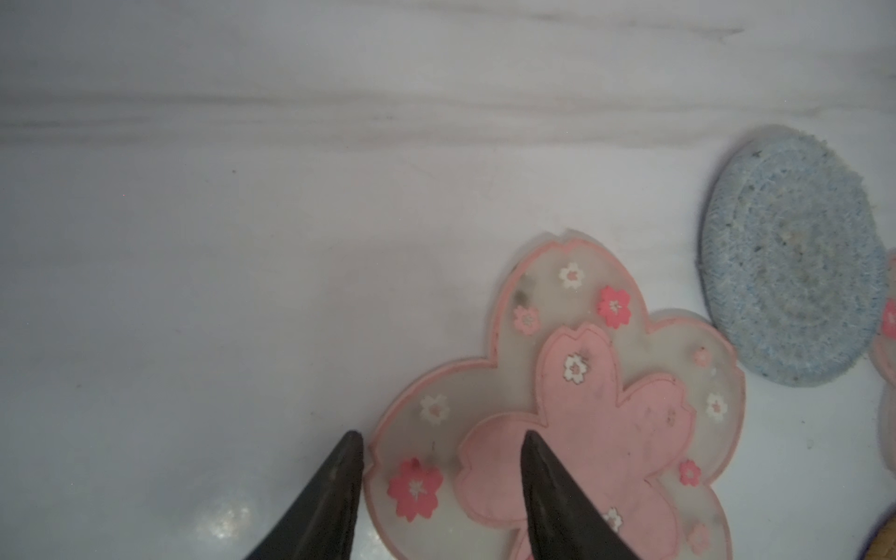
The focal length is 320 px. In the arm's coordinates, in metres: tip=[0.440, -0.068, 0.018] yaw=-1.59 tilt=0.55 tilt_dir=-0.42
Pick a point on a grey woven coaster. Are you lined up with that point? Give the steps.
Grey woven coaster: pixel (791, 248)
Where the gripper would land: (434, 438)
Gap right in the image ≈ 0.165 m
Gap up in the image ≈ 0.063 m
Image right, in the arm's axes = (cos(yaw), sin(yaw)) = (cos(-1.59), sin(-1.59)) = (-0.019, -1.000)
Image up, in the arm's axes = (-sin(yaw), cos(yaw)) = (1.000, -0.019)
Move = gap right × image right + gap up × image up = 0.165 × (-0.019, -1.000) + 0.063 × (1.000, -0.019) = (0.060, -0.166) m
Target = tip + move = (0.440, -0.068) + (0.060, -0.166) = (0.500, -0.234) m
Distance to move = √(0.060² + (-0.166)²) = 0.177 m
Lined up (within 0.02 m)? 0.177 ≥ 0.02, so no
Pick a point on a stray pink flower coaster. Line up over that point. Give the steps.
Stray pink flower coaster: pixel (626, 388)
Where the gripper would land: (434, 438)
Gap right in the image ≈ 0.076 m
Gap up in the image ≈ 0.010 m
Image right, in the arm's axes = (cos(yaw), sin(yaw)) = (cos(-1.59), sin(-1.59)) = (-0.019, -1.000)
Image up, in the arm's axes = (-sin(yaw), cos(yaw)) = (1.000, -0.019)
Move = gap right × image right + gap up × image up = 0.076 × (-0.019, -1.000) + 0.010 × (1.000, -0.019) = (0.009, -0.076) m
Target = tip + move = (0.440, -0.068) + (0.009, -0.076) = (0.449, -0.144) m
Distance to move = √(0.009² + (-0.076)²) = 0.077 m
Lined up to begin with (within 0.02 m)? 0.077 ≥ 0.02, so no
